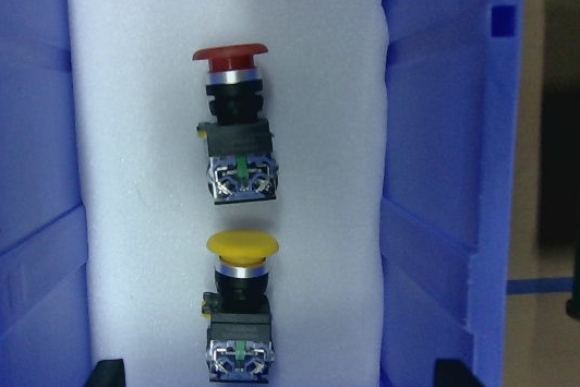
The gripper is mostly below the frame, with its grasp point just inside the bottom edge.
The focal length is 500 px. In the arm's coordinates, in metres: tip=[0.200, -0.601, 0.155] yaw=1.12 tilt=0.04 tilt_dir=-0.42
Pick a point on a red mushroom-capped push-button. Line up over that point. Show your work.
Red mushroom-capped push-button: at (236, 56)
Where the gripper would land: (267, 262)
Gap right in the picture ≈ -0.016 m
Gap up in the picture ≈ 0.109 m
Picture right, in the arm's axes = (cos(yaw), sin(yaw)) = (cos(1.12), sin(1.12)) = (0.436, 0.900)
Picture up, in the arm's axes = (-sin(yaw), cos(yaw)) = (-0.900, 0.436)
Move = gap right × picture right + gap up × picture up = -0.016 × (0.436, 0.900) + 0.109 × (-0.900, 0.436) = (-0.105, 0.033) m
New position = tip + move = (0.200, -0.601) + (-0.105, 0.033) = (0.095, -0.568) m
Distance to move = √((-0.105)² + 0.033²) = 0.110 m
Lined up before the move (within 0.02 m)? 0.110 ≥ 0.02, so no
